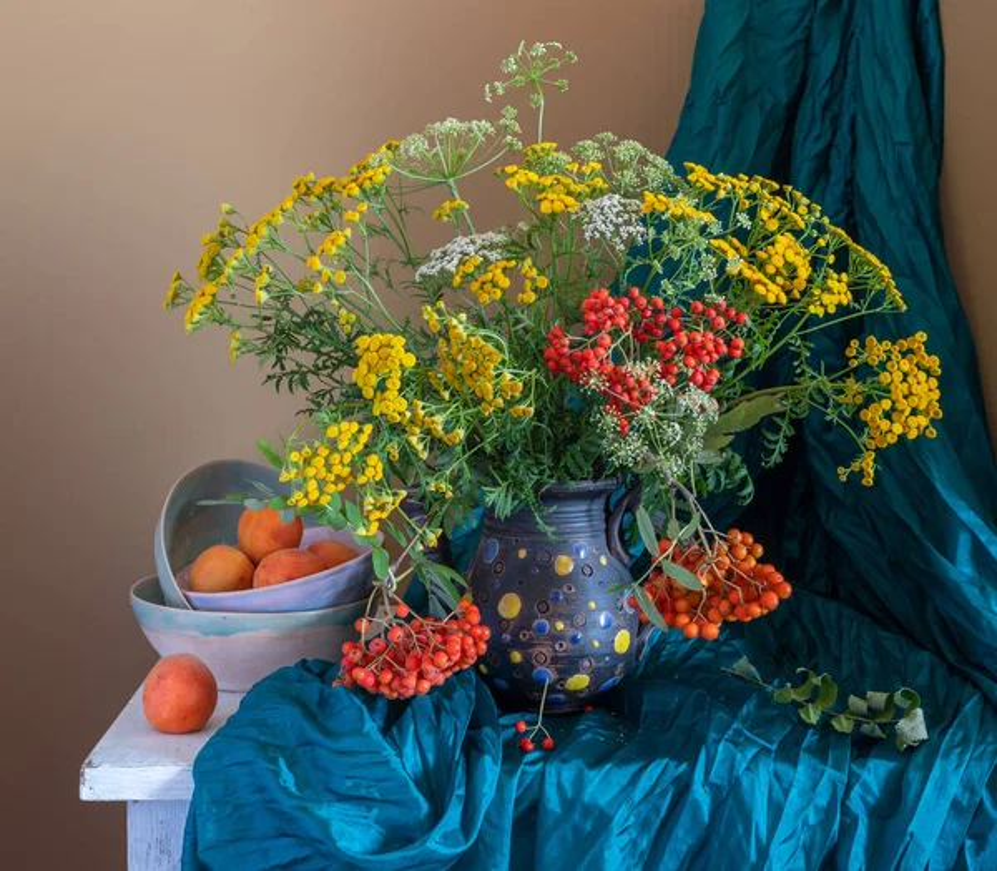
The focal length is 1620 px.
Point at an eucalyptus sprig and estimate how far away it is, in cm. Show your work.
Location: (854, 708)
Opposite edges: (723, 670), (926, 728)
Apparent size = √((926 - 723)² + (728 - 670)²) = 211 px
Actual size ≈ 14.1 cm
Distance = focal length × actual size / apparent size = 1620 × 14.1 / 211 = 108.3 cm
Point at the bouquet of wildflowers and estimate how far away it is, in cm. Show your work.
Location: (552, 336)
Opposite edges: (166, 303), (938, 369)
Apparent size = √((938 - 166)² + (369 - 303)²) = 775 px
Actual size ≈ 51.6 cm
Distance = focal length × actual size / apparent size = 1620 × 51.6 / 775 = 107.9 cm
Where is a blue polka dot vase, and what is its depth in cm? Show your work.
Location: (555, 600)
Opposite edges: (545, 710), (567, 484)
Apparent size = √((567 - 545)² + (710 - 484)²) = 227 px
Actual size ≈ 15.5 cm
Distance = focal length × actual size / apparent size = 1620 × 15.5 / 227 = 110.6 cm
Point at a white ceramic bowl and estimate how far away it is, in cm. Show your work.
Location: (243, 635)
Opposite edges: (138, 624), (354, 637)
Apparent size = √((354 - 138)² + (637 - 624)²) = 216 px
Actual size ≈ 15.7 cm
Distance = focal length × actual size / apparent size = 1620 × 15.7 / 216 = 117.8 cm
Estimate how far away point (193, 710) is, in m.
1.115
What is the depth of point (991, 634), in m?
1.116
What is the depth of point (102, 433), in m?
1.477
